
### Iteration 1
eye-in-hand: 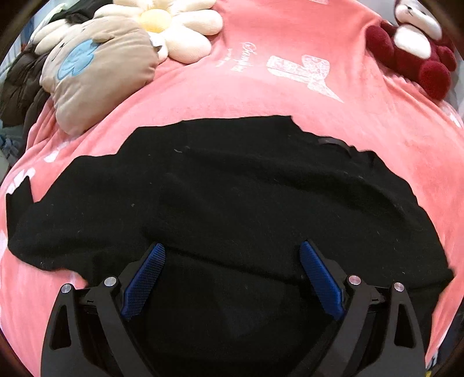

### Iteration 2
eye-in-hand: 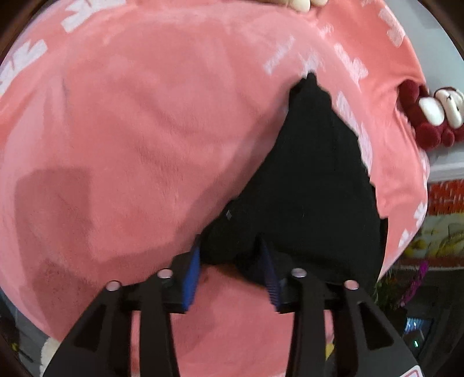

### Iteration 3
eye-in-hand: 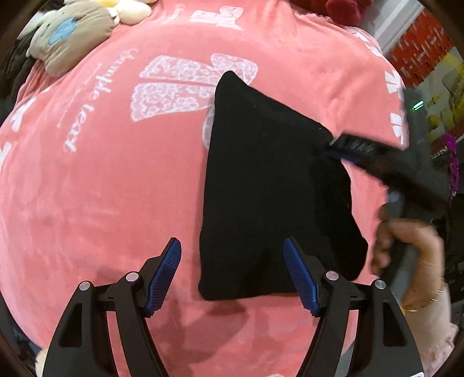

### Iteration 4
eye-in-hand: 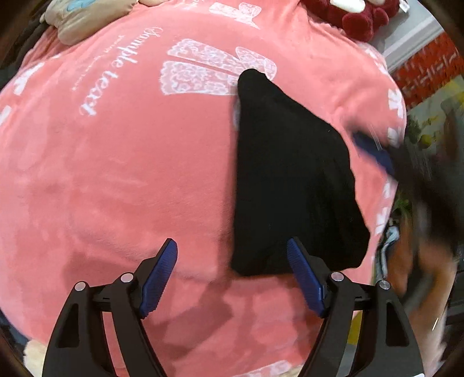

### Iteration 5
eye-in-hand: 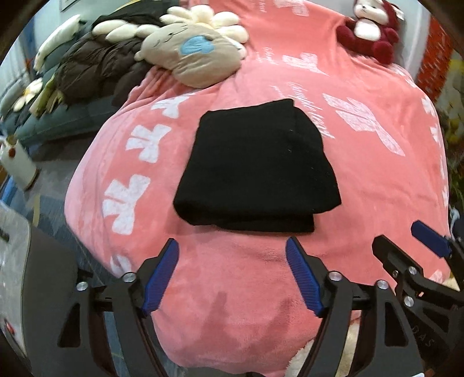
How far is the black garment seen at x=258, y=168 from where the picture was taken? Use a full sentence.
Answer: The black garment seen at x=258, y=168 sits 21.8 centimetres from the camera.
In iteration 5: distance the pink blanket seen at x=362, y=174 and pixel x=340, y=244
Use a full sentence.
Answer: In the real scene, the pink blanket seen at x=362, y=174 and pixel x=340, y=244 are separated by 14.1 centimetres, point to point.
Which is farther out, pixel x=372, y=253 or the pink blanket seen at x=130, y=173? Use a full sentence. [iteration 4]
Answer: Looking at pixel x=372, y=253 and the pink blanket seen at x=130, y=173, the one further back is pixel x=372, y=253.
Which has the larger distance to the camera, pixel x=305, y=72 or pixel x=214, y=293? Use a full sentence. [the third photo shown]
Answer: In terms of distance to the camera, between pixel x=305, y=72 and pixel x=214, y=293 the larger belongs to pixel x=305, y=72.
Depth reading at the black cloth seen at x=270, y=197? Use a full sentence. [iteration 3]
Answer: The estimated depth of the black cloth seen at x=270, y=197 from the camera is 19.0 centimetres.
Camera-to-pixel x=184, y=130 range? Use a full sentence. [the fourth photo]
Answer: The camera sees pixel x=184, y=130 at a depth of 17.8 centimetres.
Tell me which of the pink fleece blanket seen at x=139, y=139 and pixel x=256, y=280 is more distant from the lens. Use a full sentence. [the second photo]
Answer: Between the pink fleece blanket seen at x=139, y=139 and pixel x=256, y=280, the greater distance from the camera belongs to pixel x=256, y=280.
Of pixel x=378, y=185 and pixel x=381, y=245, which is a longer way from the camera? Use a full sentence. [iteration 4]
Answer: Of pixel x=378, y=185 and pixel x=381, y=245, the one sitting further away is pixel x=381, y=245.
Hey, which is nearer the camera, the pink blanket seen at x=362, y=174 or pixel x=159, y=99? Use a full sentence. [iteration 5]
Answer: Of the pink blanket seen at x=362, y=174 and pixel x=159, y=99, the camera is closer to the pink blanket seen at x=362, y=174.
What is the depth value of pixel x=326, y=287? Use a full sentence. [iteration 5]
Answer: The distance from the camera to pixel x=326, y=287 comes out to 6.6 centimetres.
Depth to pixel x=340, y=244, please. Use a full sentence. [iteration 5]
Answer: Seen from the camera, pixel x=340, y=244 lies at a depth of 19.6 centimetres.
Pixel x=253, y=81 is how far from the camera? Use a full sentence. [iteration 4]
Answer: Along the camera's viewing axis, pixel x=253, y=81 is 21.9 centimetres out.
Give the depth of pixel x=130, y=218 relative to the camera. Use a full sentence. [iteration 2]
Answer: From the lens, pixel x=130, y=218 is about 10.0 centimetres away.
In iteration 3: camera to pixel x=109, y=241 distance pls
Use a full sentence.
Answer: The distance from the camera to pixel x=109, y=241 is 14.1 centimetres.
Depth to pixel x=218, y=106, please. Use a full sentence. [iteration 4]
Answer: The depth of pixel x=218, y=106 is 20.6 centimetres.
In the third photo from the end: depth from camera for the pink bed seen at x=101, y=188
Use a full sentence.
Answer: The camera sees the pink bed seen at x=101, y=188 at a depth of 15.3 centimetres.
